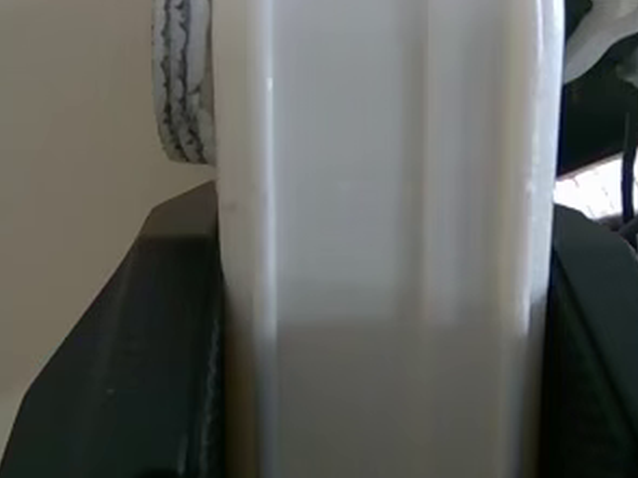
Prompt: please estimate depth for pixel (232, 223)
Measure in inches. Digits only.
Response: 2.7

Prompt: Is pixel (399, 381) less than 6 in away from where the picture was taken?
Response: Yes

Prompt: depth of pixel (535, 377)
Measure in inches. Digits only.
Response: 2.8

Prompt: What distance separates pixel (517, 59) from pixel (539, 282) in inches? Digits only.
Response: 0.7

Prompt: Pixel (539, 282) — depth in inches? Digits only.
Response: 2.7

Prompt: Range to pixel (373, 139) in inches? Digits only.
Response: 2.6

